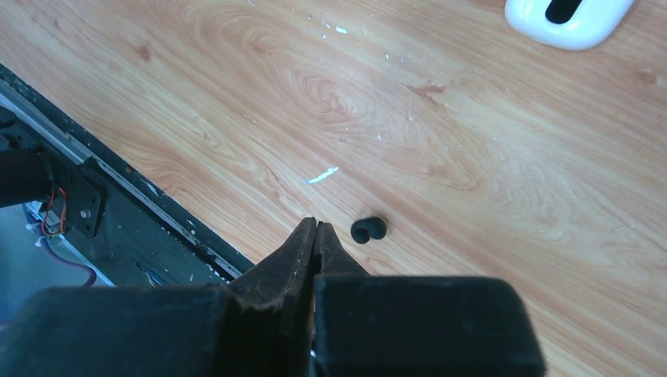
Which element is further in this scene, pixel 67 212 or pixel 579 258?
pixel 67 212

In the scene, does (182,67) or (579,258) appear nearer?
(579,258)

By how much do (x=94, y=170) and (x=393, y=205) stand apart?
34.1 cm

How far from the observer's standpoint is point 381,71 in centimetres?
22.9

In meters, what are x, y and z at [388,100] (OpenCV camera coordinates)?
(0.040, -0.059, 0.231)

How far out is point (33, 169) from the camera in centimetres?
37.6

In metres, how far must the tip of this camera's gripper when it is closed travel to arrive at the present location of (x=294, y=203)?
0.133

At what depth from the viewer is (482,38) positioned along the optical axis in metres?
0.201

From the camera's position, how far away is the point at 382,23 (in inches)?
8.76

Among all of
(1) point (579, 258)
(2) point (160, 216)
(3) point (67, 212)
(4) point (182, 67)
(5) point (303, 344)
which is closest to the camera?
(5) point (303, 344)

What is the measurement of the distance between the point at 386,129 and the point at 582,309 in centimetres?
17.0

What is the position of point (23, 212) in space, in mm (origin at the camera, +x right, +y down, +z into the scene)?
(-417, 35, 455)

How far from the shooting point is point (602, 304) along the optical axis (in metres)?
0.206

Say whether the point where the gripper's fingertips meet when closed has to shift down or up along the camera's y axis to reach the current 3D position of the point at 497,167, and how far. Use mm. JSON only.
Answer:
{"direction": "up", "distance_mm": 30}

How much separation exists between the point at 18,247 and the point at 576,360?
66.5 centimetres

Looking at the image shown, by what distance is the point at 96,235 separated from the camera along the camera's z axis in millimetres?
398

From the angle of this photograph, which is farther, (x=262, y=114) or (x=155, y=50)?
(x=155, y=50)

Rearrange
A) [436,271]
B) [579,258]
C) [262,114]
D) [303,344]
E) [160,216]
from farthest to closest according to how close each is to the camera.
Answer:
[160,216] → [262,114] → [436,271] → [579,258] → [303,344]

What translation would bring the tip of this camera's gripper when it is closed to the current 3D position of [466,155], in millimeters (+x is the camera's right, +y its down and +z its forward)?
(94, -38, 70)

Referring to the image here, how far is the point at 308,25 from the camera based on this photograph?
24.3 centimetres

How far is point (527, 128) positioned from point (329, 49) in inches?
5.54

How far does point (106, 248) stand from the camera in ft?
1.296

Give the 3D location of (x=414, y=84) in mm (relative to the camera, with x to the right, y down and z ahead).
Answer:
(56, -68, 223)

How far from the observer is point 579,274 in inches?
8.15

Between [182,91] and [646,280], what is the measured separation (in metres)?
0.364

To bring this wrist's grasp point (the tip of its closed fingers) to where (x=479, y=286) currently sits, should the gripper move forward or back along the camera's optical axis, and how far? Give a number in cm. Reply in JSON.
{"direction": "back", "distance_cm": 11.6}

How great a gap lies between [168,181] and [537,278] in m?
0.325
